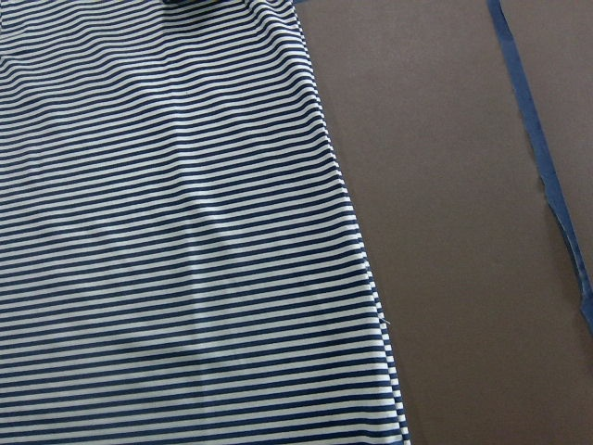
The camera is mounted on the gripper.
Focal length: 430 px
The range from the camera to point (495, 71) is 11.4 in.
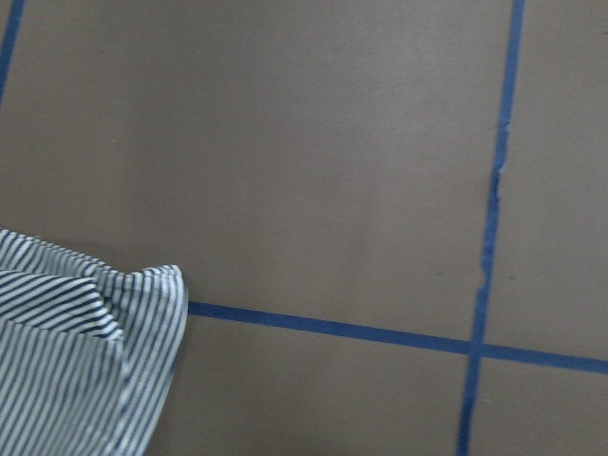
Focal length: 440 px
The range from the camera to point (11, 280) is 12.5 in.
